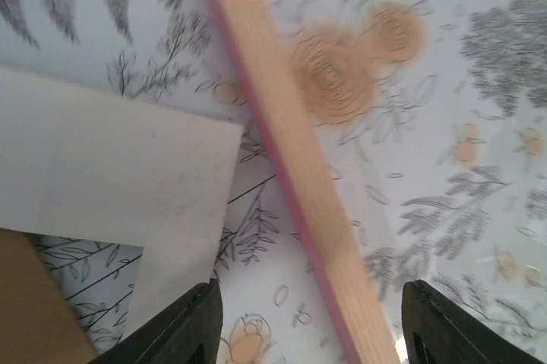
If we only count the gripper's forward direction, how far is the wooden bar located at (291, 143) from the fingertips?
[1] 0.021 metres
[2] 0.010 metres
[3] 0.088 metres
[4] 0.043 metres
[4] 0.043 metres
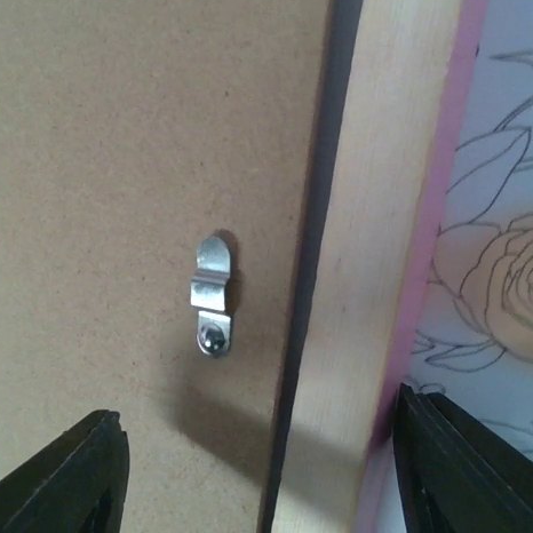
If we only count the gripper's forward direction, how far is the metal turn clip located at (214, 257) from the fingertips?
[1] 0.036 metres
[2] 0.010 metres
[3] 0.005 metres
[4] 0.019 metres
[1] 0.036 metres
